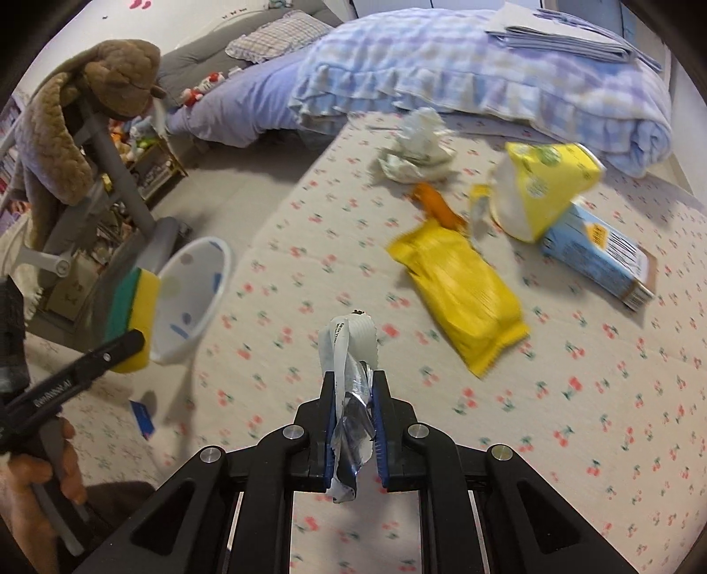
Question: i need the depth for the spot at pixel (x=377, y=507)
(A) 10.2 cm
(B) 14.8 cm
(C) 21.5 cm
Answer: (B)

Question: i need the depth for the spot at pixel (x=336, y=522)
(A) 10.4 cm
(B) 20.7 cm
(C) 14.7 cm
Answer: (C)

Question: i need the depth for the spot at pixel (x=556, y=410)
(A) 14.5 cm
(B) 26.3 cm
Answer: (A)

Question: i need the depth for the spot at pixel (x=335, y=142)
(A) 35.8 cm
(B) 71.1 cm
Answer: (A)

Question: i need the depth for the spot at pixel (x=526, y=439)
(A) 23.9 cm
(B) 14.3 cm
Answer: (B)

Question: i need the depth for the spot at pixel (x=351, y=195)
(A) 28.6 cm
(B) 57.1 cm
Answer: (A)

